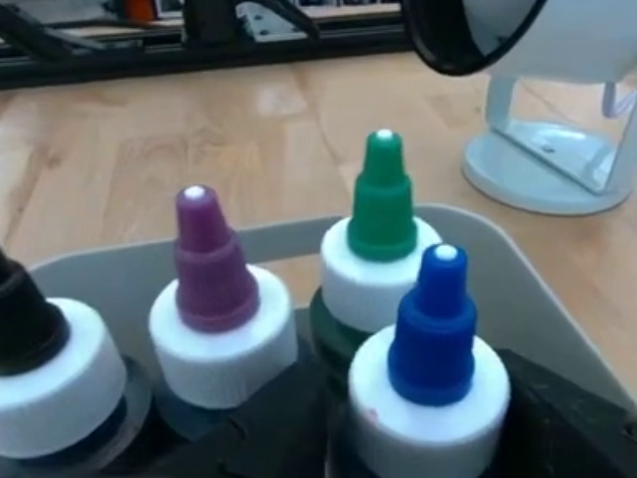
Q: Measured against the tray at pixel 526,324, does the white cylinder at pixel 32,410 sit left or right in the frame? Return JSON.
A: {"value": "left"}
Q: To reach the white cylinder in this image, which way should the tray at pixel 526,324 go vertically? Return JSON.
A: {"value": "down"}
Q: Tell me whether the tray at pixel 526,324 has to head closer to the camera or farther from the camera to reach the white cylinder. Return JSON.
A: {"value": "closer"}
